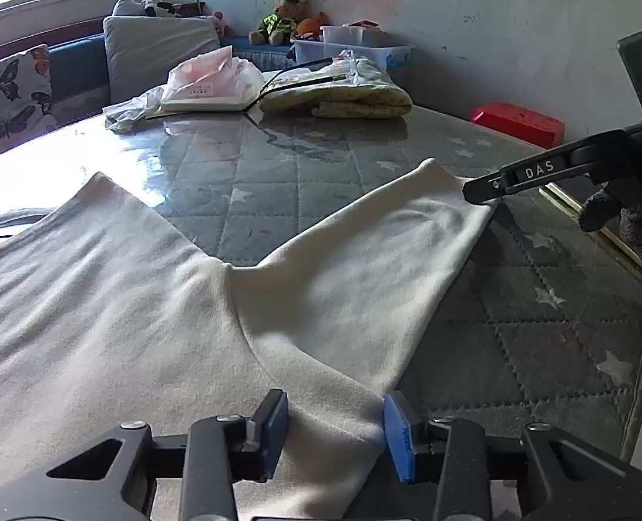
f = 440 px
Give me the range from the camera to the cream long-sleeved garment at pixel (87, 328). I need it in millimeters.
Roughly 211 millimeters.
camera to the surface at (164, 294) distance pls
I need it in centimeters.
Maybe 22.9 centimeters.
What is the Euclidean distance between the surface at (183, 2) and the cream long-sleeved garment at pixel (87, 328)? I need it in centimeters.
Straight line: 271.9 centimeters.
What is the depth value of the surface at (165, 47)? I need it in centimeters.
I'd say 175.6 centimeters.
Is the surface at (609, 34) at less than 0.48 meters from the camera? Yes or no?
no
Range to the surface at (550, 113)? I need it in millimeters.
Maybe 1384 millimeters.
